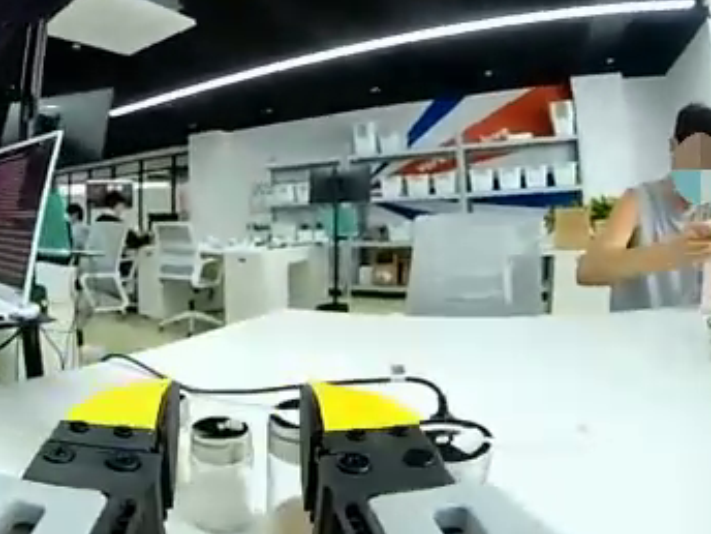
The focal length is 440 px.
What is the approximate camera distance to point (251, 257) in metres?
3.479

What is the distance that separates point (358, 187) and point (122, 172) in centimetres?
308.6

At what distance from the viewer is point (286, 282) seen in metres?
3.774

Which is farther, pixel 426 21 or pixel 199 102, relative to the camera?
pixel 199 102

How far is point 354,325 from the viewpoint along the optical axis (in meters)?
1.018

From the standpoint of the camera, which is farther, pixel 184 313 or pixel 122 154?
pixel 122 154

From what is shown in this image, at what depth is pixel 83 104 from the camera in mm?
1559

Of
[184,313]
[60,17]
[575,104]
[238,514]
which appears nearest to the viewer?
[238,514]

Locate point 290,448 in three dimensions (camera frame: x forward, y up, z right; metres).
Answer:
(0.232, -0.104, -0.031)

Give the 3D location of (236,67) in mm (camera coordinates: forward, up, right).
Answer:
(4335, 2210, -1264)

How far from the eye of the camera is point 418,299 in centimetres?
144.9

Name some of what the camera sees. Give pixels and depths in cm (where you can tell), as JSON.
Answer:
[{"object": "brown-filled bottle", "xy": [288, 510], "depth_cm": 24.5}, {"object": "seated person", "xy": [681, 234]}, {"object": "black cable", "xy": [246, 390]}, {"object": "clear bottle", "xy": [215, 470]}, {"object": "open laptop", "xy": [9, 220], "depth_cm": 48.3}]

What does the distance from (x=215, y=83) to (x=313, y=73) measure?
1.244 m

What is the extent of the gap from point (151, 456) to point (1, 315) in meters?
0.511

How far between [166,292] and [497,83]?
4.498m

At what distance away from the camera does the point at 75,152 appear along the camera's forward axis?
154.9 cm

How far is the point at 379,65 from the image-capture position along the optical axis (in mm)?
4761

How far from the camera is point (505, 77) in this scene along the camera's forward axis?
4.879m
